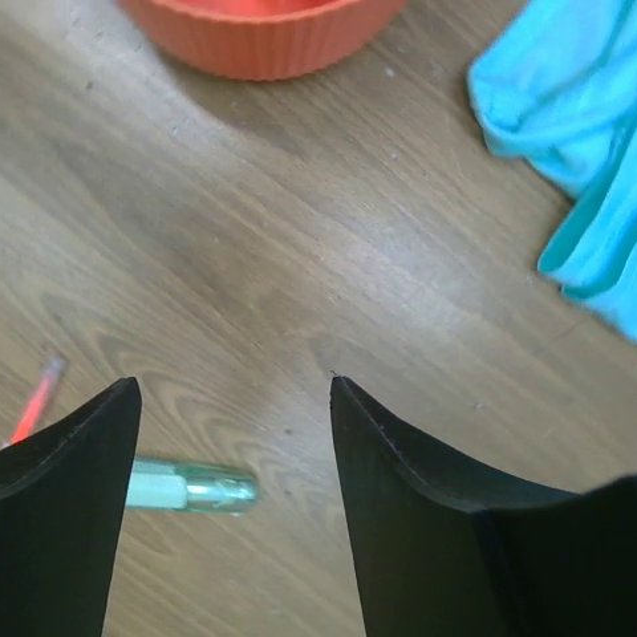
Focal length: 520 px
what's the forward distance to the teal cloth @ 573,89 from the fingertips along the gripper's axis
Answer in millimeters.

About 142 mm, forward only.

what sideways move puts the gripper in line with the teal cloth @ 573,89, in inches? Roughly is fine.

From here, 6 in right.

